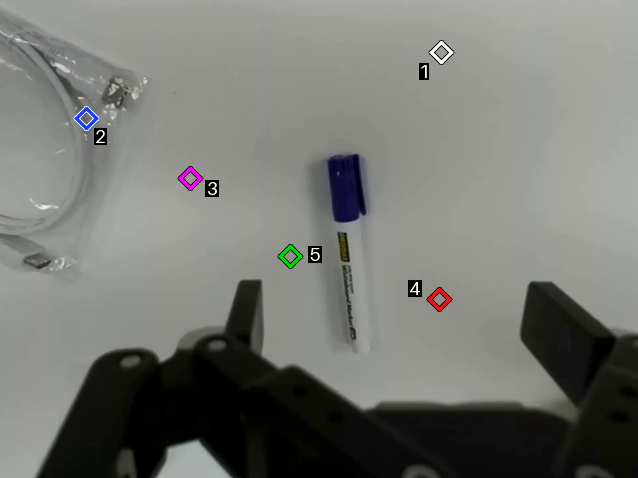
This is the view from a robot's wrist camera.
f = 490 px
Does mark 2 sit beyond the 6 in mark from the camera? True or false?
True

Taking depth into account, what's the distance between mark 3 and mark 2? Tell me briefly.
Close to 2.7 in.

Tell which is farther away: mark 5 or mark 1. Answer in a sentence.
Mark 5 sits farther back.

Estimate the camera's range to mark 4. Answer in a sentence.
It's roughly 12.6 in from the lens.

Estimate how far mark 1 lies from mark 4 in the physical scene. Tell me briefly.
roughly 6.0 in

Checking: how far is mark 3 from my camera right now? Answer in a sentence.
It's 11.7 in away.

